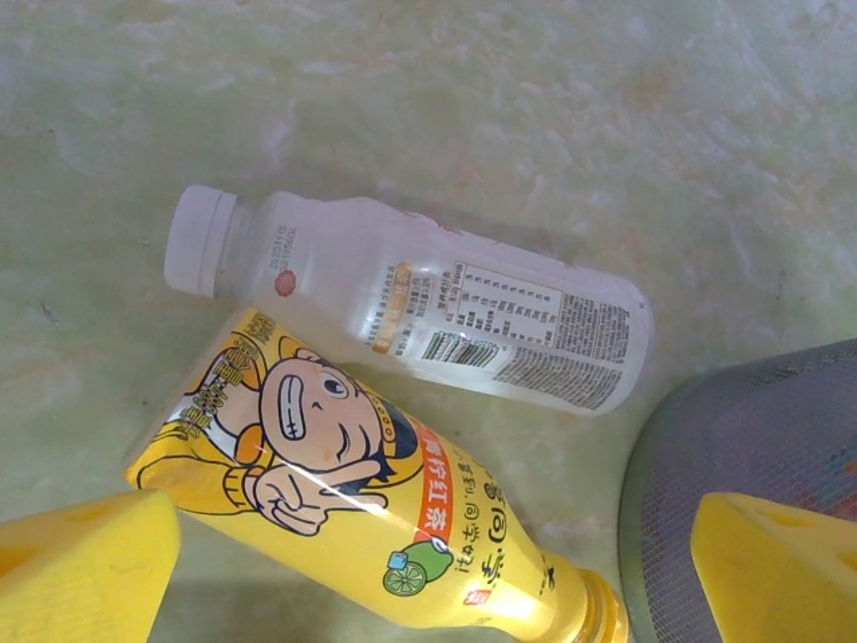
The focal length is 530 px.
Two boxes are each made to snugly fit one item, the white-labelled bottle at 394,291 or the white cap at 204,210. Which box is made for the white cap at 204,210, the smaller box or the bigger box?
the smaller box

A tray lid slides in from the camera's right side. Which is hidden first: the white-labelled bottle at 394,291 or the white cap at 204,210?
the white-labelled bottle

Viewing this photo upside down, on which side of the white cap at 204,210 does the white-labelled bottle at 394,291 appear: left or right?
left

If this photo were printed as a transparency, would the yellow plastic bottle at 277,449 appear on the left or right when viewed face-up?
left

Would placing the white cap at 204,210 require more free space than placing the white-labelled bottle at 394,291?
no

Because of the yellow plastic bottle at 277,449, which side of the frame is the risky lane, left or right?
left

